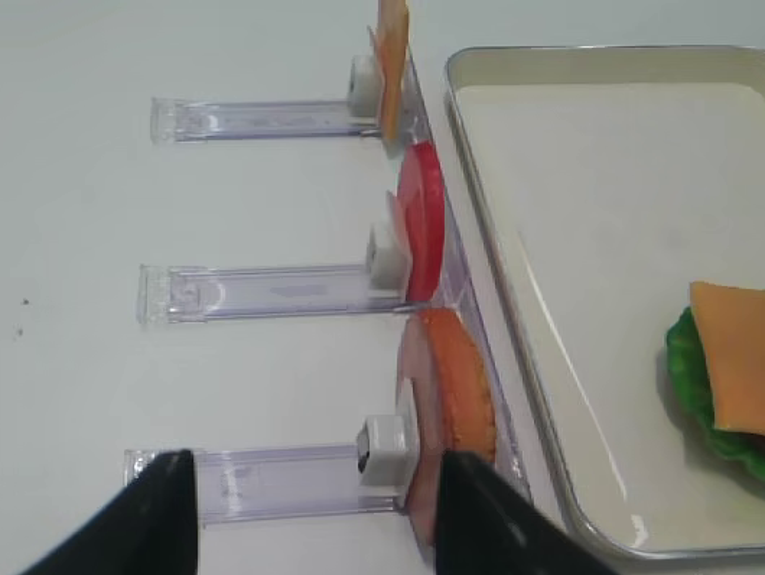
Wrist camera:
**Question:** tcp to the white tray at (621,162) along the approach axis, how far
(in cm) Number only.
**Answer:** 36.9

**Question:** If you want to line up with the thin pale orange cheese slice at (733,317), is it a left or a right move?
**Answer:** right

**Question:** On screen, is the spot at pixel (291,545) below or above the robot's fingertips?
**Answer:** below

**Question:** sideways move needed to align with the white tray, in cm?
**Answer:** right: 20.5

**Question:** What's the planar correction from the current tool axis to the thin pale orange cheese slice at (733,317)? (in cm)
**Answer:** right: 20.3, down: 5.6

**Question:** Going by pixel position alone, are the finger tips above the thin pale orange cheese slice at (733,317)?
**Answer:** no

